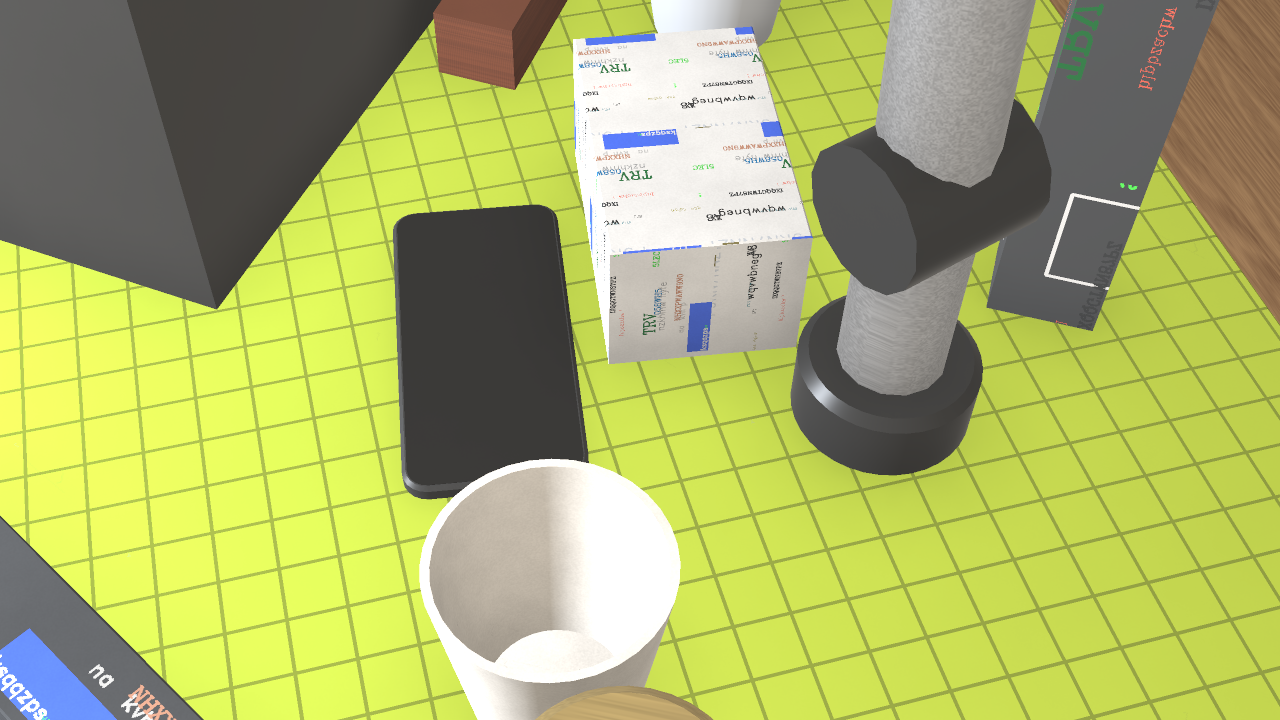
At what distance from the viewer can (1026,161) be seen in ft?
1.667

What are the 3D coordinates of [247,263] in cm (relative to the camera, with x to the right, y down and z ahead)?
(-16.8, -4.1, 66.0)

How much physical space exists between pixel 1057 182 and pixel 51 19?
37.6 centimetres

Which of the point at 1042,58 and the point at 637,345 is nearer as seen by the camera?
the point at 637,345

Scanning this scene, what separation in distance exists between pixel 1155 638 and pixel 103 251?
0.445 metres

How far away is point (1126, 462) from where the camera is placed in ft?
1.987

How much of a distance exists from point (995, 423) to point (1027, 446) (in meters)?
0.016

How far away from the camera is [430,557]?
0.469m

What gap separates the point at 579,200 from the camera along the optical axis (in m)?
0.692

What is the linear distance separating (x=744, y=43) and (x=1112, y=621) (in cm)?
28.2

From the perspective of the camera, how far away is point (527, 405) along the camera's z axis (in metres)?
0.607

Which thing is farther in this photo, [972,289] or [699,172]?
[972,289]

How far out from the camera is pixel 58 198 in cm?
62.8

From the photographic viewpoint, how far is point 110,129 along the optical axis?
0.580m

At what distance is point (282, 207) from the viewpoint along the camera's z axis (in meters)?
0.675

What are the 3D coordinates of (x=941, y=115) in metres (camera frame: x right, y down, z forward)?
(0.093, -0.076, 0.476)

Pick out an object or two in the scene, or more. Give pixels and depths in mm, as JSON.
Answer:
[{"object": "box", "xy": [688, 195], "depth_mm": 600}]

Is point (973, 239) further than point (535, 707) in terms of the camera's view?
Yes
